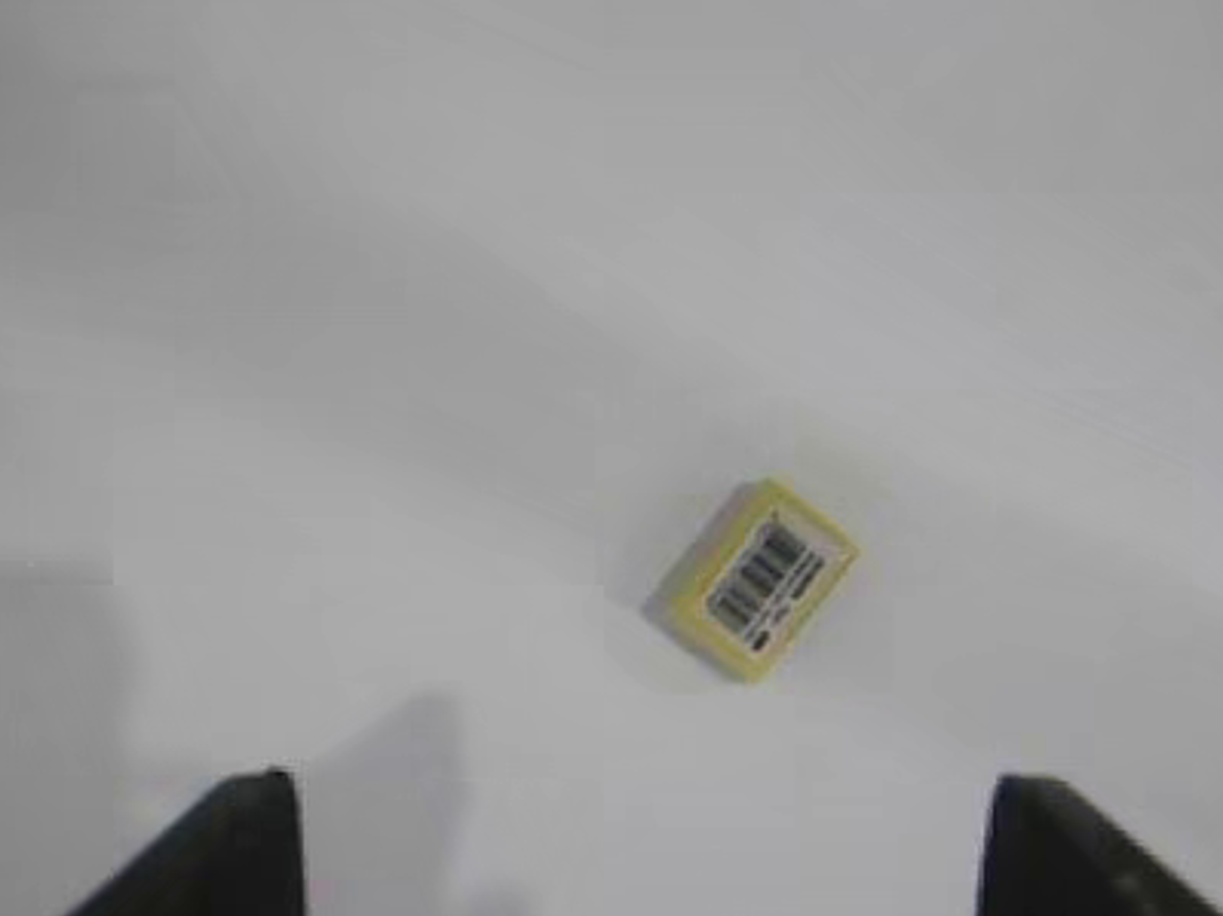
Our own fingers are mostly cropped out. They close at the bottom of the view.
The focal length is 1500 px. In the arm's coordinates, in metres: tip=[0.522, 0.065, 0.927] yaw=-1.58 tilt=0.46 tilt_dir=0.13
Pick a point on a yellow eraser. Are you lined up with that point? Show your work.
Yellow eraser: pixel (770, 559)
Spot straight below the gripper: (680, 734)
Error right in the image ≈ 0.017 m
Error up in the image ≈ 0.031 m
Image right, in the arm's axes = (cos(yaw), sin(yaw)) = (cos(-1.58), sin(-1.58)) = (-0.009, -1.000)
Image up, in the arm's axes = (-sin(yaw), cos(yaw)) = (1.000, -0.009)
Move = error right × image right + error up × image up = 0.017 × (-0.009, -1.000) + 0.031 × (1.000, -0.009) = (0.031, -0.017) m
Goal = tip + move = (0.522, 0.065) + (0.031, -0.017) = (0.553, 0.048) m
Length of the move = √(0.031² + (-0.017)²) = 0.035 m
Lined up (within 0.02 m)? 0.035 ≥ 0.02, so no
